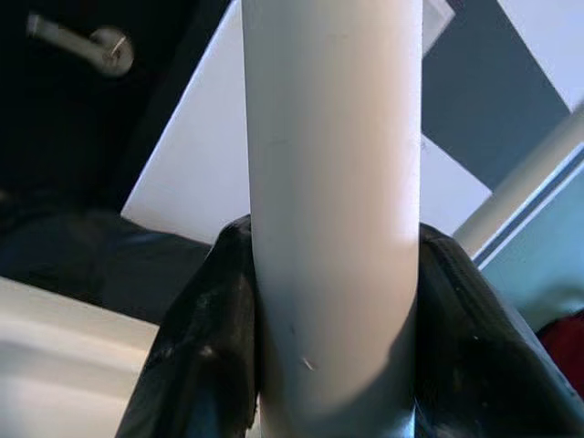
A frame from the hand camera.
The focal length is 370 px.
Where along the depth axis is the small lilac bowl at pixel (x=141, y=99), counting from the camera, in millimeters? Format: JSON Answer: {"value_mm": null}
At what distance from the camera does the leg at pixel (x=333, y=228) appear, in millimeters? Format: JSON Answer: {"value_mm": 63}
